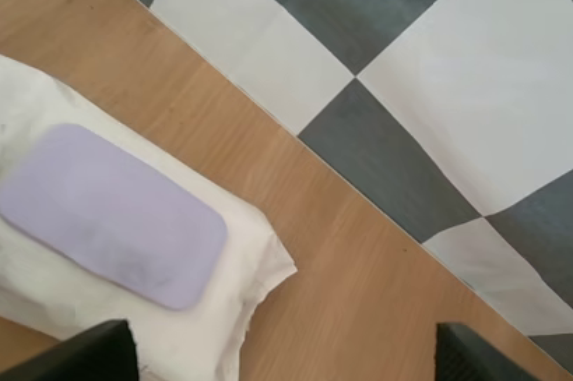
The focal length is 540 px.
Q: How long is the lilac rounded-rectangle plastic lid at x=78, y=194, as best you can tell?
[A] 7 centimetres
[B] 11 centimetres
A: B
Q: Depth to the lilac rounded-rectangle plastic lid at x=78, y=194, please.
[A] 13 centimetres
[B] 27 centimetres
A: B
